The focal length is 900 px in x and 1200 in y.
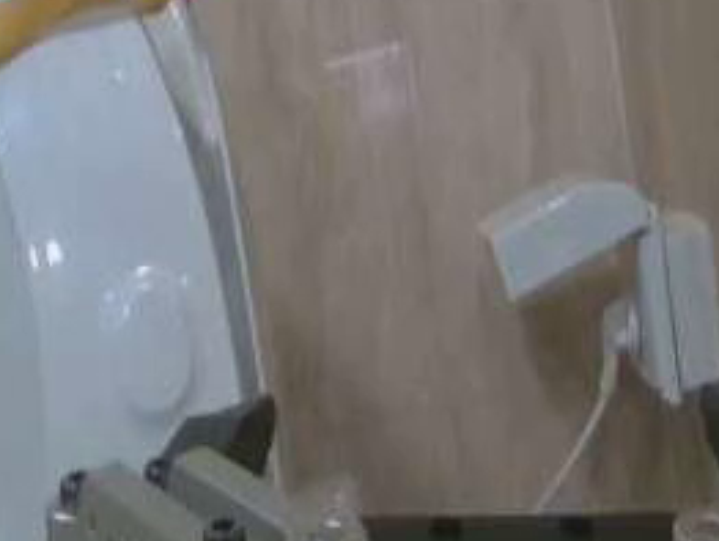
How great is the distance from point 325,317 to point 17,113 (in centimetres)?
35.4

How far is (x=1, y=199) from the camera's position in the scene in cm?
47.5

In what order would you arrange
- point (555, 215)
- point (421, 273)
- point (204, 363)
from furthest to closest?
point (421, 273) > point (555, 215) > point (204, 363)

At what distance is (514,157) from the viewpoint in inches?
27.82

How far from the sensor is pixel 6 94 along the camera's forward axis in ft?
1.291

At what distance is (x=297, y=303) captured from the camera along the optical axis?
718mm

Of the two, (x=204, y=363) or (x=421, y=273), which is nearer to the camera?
(x=204, y=363)

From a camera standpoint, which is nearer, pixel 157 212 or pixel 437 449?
pixel 157 212

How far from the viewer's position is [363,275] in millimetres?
719

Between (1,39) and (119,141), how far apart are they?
0.209 feet

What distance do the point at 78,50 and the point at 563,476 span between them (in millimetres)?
456

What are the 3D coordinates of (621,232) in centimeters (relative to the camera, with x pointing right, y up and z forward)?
(17.9, 2.0, 58.9)

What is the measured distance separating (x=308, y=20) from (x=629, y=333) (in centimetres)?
31.4

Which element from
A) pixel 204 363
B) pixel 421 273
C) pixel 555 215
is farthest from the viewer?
pixel 421 273

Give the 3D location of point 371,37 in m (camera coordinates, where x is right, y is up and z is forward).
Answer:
(0.012, 0.144, 0.715)

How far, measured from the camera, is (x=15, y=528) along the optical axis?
468mm

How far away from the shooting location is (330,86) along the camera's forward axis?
71.8 cm

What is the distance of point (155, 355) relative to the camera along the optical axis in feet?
1.156

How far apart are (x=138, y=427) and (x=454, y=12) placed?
439 mm

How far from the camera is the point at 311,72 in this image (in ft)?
2.357

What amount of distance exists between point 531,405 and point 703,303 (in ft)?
0.537

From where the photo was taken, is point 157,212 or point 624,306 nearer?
point 157,212

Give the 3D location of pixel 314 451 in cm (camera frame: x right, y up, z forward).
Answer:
(-3.3, -10.4, 71.7)
